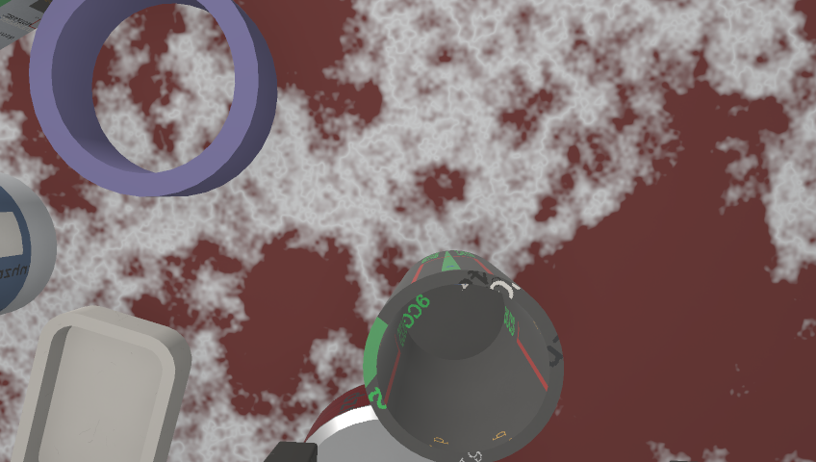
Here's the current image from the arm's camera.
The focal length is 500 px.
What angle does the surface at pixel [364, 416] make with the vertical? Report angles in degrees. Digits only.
46
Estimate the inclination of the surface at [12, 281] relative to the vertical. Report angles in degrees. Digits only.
0
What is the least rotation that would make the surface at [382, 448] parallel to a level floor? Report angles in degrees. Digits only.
0
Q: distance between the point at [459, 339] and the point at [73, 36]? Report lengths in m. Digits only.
0.208
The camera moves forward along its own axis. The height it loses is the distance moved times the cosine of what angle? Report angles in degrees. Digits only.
5
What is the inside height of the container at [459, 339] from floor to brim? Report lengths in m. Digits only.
0.076
